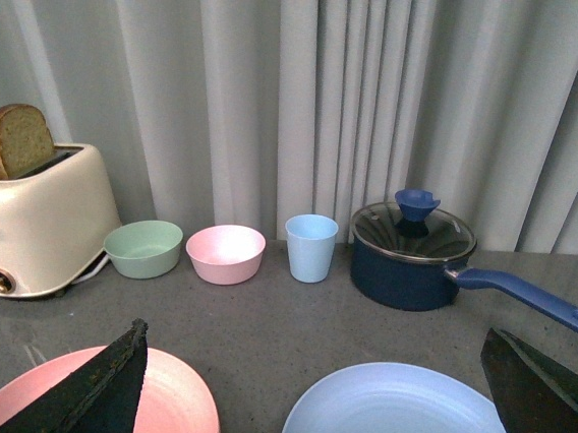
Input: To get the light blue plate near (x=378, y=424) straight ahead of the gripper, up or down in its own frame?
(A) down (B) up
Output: A
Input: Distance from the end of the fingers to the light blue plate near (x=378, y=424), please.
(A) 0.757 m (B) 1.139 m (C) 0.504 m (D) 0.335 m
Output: D
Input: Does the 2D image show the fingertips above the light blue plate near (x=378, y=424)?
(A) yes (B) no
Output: A
